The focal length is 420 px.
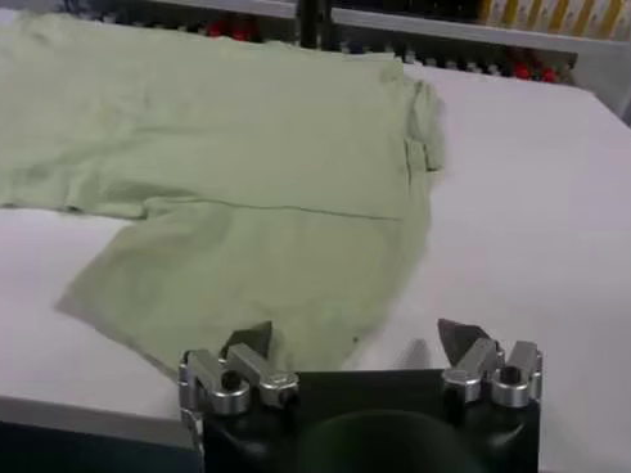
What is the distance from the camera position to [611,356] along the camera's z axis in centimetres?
28.8

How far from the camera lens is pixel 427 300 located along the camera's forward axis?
326 millimetres

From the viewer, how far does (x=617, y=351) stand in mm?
292

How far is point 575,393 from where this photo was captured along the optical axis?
0.875 ft

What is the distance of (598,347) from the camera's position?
0.963ft

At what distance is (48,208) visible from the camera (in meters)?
0.367

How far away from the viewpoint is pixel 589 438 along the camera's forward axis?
24.5 cm
